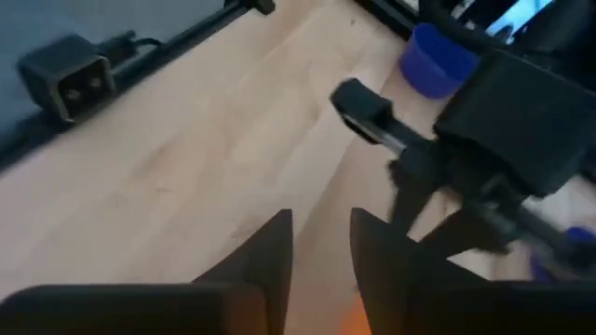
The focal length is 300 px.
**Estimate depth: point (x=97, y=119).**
9.4 inches

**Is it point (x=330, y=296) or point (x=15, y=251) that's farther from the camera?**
point (x=330, y=296)

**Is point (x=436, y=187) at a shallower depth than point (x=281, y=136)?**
yes

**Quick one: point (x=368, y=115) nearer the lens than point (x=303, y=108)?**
yes

